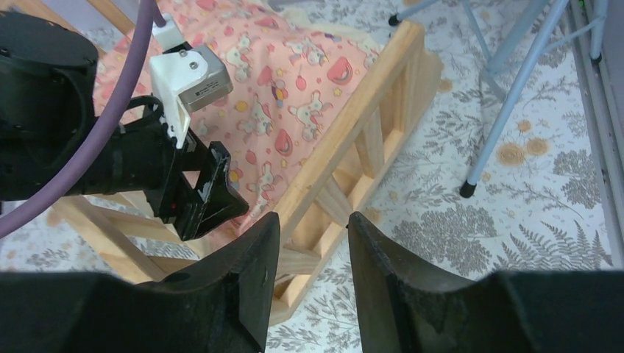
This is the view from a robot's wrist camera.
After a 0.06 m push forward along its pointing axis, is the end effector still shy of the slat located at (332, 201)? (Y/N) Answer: Y
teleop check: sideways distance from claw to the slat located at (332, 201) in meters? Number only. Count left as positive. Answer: -0.017
